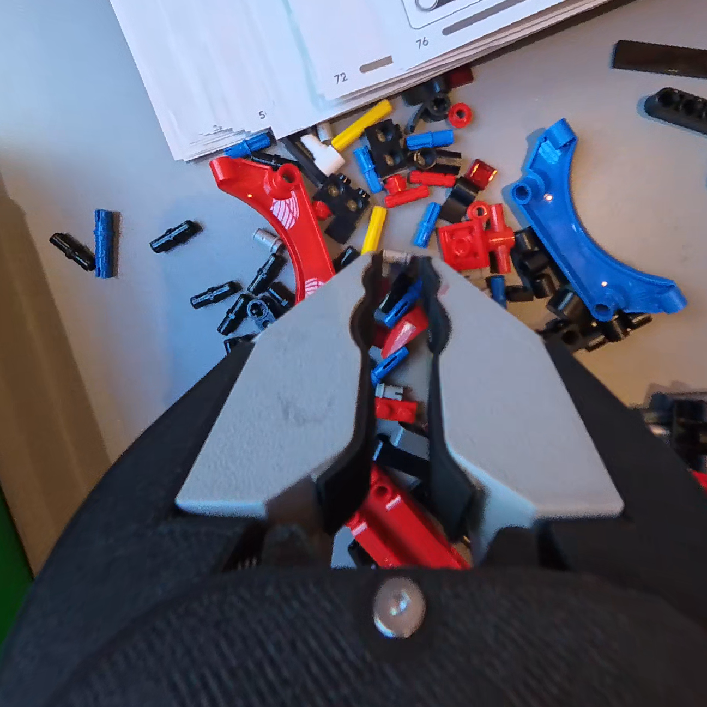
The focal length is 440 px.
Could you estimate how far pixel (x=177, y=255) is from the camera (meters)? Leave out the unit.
0.16
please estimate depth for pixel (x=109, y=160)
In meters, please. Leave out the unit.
0.16
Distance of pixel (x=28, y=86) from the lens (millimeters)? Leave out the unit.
153
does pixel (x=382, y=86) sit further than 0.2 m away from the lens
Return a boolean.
False
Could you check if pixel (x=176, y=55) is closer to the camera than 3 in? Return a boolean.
False
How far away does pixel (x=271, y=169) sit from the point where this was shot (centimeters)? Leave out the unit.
14
